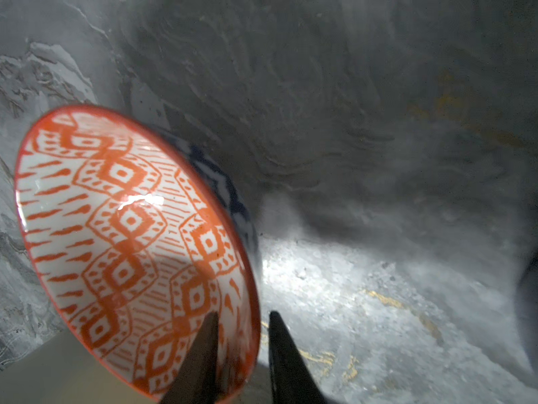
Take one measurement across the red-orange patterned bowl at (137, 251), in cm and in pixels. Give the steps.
Physical span ≈ 10.7 cm
Edges: (37, 122), (242, 386)
Span in the image = √((242 − 37)² + (386 − 122)²) = 334 px
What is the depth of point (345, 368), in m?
0.12
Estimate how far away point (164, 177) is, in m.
0.12
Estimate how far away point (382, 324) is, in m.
0.11
